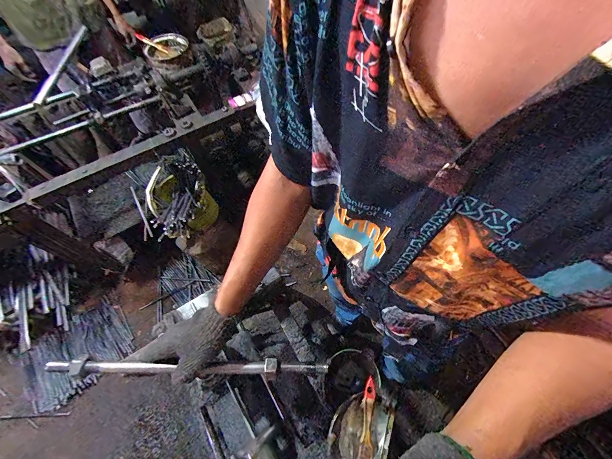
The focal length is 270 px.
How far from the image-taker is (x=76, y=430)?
3.862 feet

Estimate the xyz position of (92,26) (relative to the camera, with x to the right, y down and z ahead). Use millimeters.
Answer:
(-922, -874, 1180)

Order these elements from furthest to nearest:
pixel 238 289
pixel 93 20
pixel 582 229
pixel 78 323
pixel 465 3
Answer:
pixel 78 323, pixel 93 20, pixel 238 289, pixel 582 229, pixel 465 3

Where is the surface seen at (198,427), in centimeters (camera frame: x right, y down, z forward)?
(-44.5, 81.7, 113.2)

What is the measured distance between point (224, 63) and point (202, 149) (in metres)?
0.376

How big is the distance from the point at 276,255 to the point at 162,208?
931mm

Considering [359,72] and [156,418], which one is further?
[156,418]

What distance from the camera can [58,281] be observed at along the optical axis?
1.286 m

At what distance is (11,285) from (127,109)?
965 mm

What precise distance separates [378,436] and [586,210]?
0.525m

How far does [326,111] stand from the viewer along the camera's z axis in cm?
25.4

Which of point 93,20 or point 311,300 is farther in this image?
point 93,20

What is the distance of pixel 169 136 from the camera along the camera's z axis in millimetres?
986

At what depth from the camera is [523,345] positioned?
0.281 m

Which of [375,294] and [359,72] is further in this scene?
[375,294]

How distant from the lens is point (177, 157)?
3.510ft

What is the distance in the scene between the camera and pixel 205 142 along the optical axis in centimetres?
119.1

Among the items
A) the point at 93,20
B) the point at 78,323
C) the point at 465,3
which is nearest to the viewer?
the point at 465,3

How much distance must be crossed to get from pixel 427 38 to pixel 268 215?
10.69 inches

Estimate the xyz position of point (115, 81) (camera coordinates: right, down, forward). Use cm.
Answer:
(-75.7, -58.8, 108.9)

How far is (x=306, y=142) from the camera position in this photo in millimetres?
306

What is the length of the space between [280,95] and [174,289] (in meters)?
1.381

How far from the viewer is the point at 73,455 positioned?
1129mm
